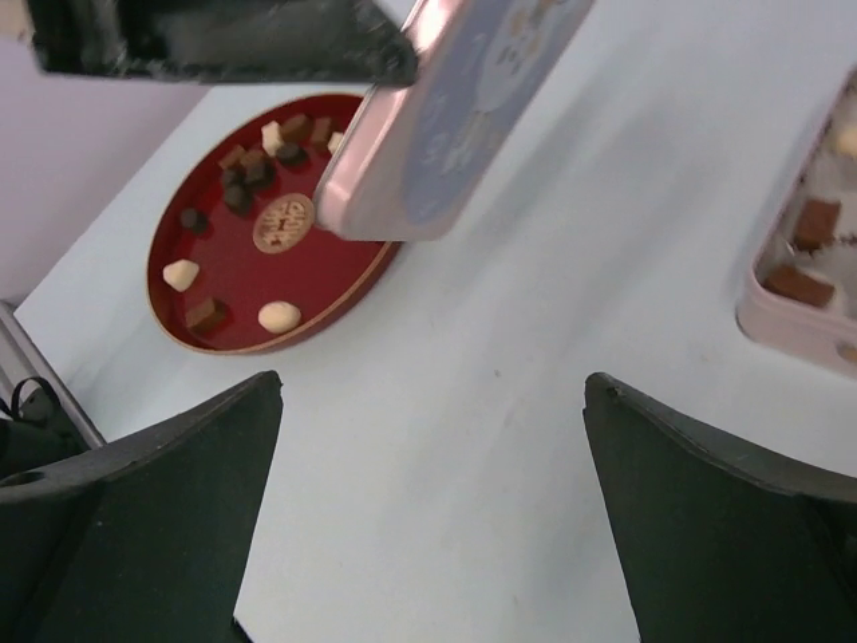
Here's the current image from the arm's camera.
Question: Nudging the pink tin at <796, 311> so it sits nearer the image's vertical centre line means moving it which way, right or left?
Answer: Left

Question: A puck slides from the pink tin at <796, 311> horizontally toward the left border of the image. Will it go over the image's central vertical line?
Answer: Yes

